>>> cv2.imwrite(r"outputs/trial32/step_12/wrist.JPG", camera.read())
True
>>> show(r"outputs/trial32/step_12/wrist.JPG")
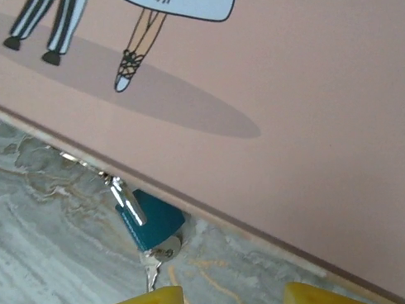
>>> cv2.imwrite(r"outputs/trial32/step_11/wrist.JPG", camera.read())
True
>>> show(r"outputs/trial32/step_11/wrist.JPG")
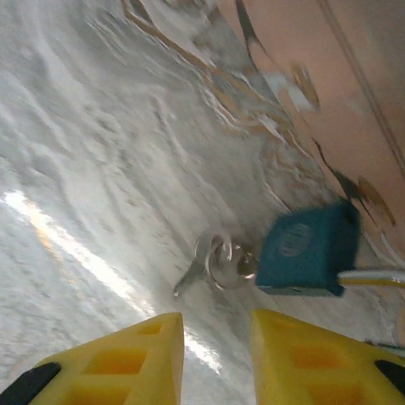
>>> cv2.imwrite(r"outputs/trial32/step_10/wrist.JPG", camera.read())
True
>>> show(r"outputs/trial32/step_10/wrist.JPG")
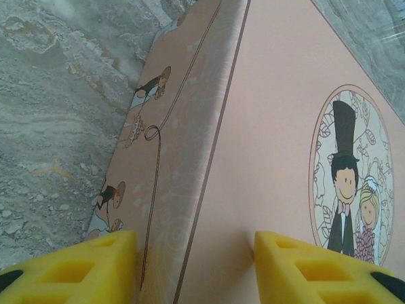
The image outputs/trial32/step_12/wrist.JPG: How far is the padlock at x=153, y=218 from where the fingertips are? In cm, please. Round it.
7 centimeters

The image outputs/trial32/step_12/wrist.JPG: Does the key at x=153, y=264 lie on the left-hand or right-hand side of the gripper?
left

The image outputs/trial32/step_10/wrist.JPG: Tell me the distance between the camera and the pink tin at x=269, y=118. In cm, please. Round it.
10 centimeters

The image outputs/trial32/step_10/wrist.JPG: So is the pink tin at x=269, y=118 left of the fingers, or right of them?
right

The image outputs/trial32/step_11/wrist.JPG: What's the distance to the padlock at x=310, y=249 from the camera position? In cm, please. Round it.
9 centimeters

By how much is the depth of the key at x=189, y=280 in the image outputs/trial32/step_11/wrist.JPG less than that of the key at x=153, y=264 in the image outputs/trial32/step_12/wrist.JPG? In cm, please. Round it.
5 centimeters

